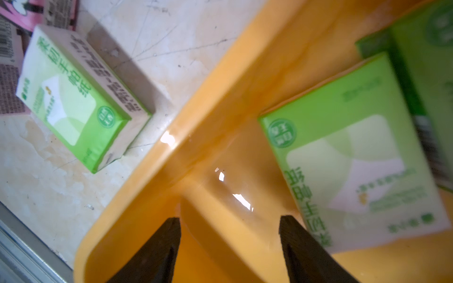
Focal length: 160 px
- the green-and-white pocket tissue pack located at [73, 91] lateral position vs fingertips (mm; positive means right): -96
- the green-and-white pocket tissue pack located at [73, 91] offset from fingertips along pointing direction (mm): 36
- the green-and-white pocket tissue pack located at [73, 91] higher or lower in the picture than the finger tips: higher
